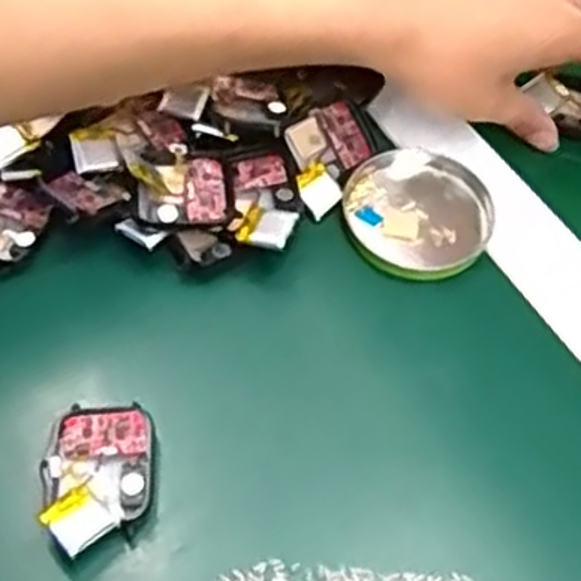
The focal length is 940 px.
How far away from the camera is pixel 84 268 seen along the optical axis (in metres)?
0.397

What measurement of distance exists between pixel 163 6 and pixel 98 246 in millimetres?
113

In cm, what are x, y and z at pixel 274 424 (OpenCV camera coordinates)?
(-0.6, 5.1, 36.9)

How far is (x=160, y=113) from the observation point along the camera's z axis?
1.343 feet

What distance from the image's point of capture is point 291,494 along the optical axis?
355 millimetres

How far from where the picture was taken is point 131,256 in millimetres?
398

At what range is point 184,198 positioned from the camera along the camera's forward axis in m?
0.391

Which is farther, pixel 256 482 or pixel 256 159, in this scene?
pixel 256 159

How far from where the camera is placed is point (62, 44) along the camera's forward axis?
0.326 meters

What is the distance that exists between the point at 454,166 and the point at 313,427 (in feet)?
0.465

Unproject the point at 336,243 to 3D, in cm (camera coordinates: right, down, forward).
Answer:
(2.0, -2.1, 41.3)

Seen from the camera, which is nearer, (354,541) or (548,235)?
(354,541)

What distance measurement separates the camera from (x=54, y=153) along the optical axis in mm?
400

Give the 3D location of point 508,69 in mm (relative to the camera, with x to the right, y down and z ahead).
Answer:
(95, -96, 400)

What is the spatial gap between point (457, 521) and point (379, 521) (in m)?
0.028

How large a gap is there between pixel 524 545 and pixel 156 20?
231 millimetres

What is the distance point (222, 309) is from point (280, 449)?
65mm

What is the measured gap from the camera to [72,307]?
391 mm

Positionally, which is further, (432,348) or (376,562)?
(432,348)

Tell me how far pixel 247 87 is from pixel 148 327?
0.395 feet

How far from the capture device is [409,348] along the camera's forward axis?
1.275 ft
